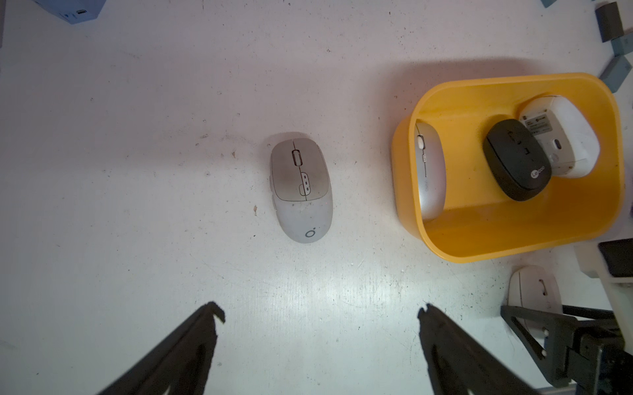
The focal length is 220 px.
### Please tell me the depth of the surface at 211,291 as seen from the camera.
[A] 246 millimeters [B] 345 millimeters
[A] 246 millimeters

### Guess how far the surface at 566,63 is from the lens.
[A] 295 millimeters [B] 454 millimeters
[A] 295 millimeters

### distance the surface at 320,195 and the surface at 477,298
[A] 470 millimeters [B] 252 millimeters
[B] 252 millimeters

### Of the surface at 477,298 and the surface at 133,49, which is a longer way from the camera?
[A] the surface at 133,49 [B] the surface at 477,298
[B] the surface at 477,298

### When you look at this photo, can you tell me which of the two, the surface at 318,319 or the surface at 320,195, is positioned farther away from the camera that took it?
[A] the surface at 320,195 [B] the surface at 318,319
[B] the surface at 318,319

